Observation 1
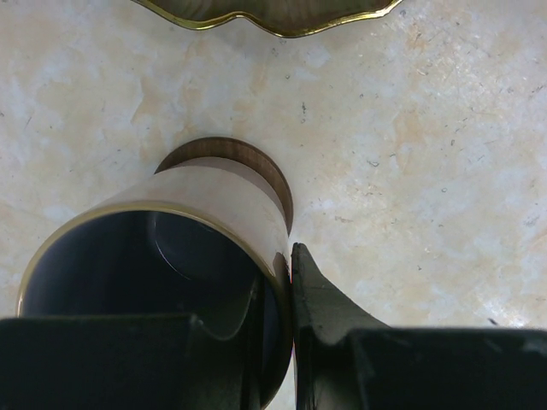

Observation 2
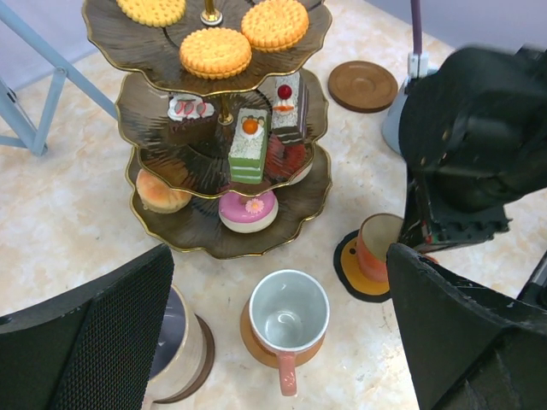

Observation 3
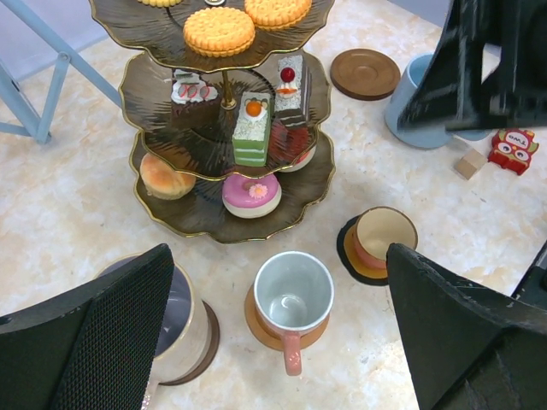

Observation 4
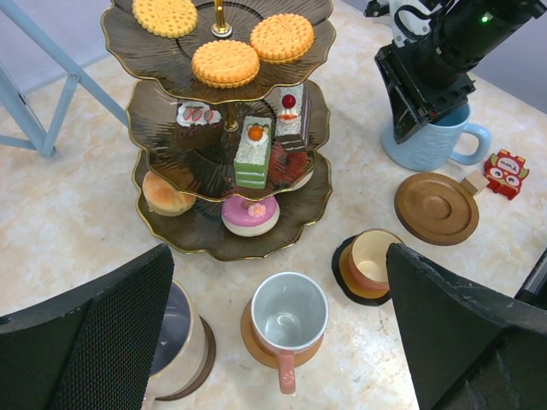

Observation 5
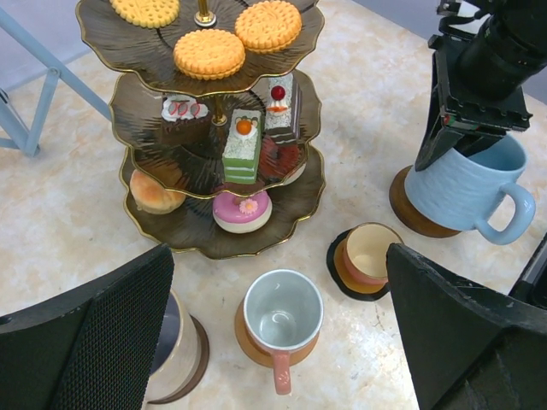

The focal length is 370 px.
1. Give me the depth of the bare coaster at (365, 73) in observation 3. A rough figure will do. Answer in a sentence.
From where the picture was taken, the bare coaster at (365, 73) in observation 3 is about 58 cm away.
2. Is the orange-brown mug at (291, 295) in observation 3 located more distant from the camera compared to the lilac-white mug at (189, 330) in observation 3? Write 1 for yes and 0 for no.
1
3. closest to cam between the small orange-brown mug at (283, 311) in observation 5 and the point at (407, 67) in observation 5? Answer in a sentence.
In the comparison between the small orange-brown mug at (283, 311) in observation 5 and the point at (407, 67) in observation 5, the closer to the camera is the small orange-brown mug at (283, 311) in observation 5.
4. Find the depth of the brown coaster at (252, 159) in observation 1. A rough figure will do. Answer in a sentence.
The distance between the lens and the brown coaster at (252, 159) in observation 1 is 22 cm.
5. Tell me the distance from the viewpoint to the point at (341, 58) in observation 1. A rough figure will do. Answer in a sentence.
The distance between the lens and the point at (341, 58) in observation 1 is 21 cm.
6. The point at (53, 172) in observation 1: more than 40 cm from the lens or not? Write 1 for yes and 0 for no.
0
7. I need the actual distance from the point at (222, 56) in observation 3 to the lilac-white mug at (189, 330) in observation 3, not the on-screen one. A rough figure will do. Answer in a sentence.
The segment joining the point at (222, 56) in observation 3 and the lilac-white mug at (189, 330) in observation 3 has a length of 19 cm.
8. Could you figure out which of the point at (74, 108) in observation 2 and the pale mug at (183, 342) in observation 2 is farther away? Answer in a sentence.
Between the pale mug at (183, 342) in observation 2 and the point at (74, 108) in observation 2, the one that lies farther from the camera is the point at (74, 108) in observation 2.
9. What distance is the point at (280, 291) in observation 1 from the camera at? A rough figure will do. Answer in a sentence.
The point at (280, 291) in observation 1 has a depth from the camera of 11 cm.
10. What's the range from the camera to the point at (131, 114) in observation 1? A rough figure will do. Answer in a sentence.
The camera is separated from the point at (131, 114) in observation 1 by 22 cm.
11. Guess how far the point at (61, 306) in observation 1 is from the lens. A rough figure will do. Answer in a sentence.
The camera is separated from the point at (61, 306) in observation 1 by 13 cm.
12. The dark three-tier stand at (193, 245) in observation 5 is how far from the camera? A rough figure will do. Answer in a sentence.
The dark three-tier stand at (193, 245) in observation 5 is at a depth of 41 cm.
